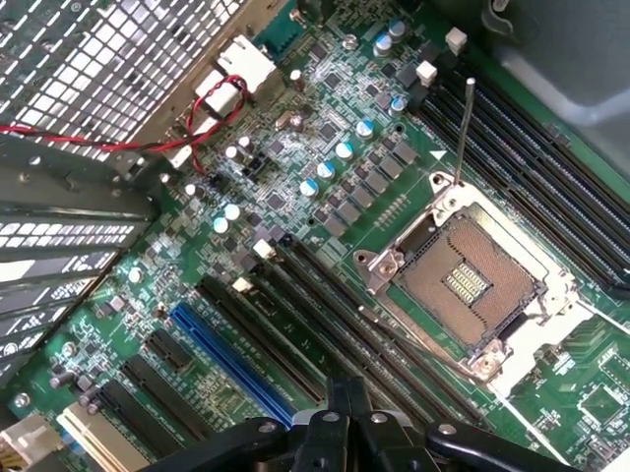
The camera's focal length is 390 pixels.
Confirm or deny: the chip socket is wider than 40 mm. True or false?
true
